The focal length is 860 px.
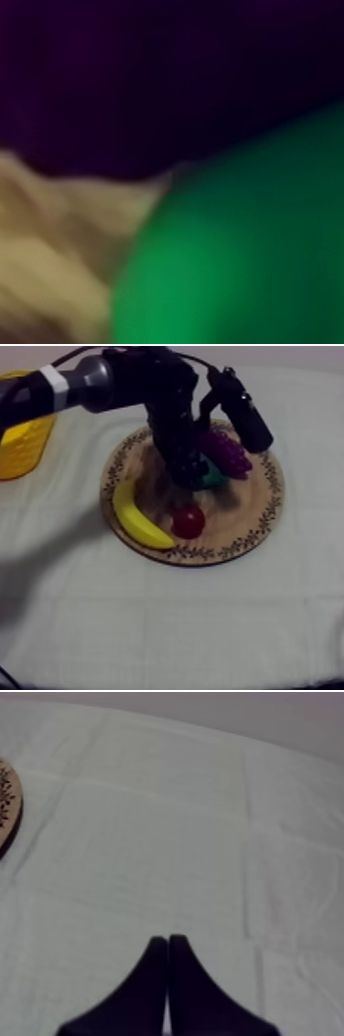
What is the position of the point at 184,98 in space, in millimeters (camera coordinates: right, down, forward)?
(2, -11, 128)

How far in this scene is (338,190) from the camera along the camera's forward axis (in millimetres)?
118

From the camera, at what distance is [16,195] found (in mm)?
192

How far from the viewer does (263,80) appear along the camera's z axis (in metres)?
0.126

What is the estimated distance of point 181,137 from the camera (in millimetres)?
131

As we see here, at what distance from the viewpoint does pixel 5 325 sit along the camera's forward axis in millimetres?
196

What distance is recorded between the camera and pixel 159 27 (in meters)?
0.125

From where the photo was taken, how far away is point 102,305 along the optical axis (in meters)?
0.190

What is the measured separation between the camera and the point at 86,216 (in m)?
0.188

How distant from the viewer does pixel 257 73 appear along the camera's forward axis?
12.6 cm
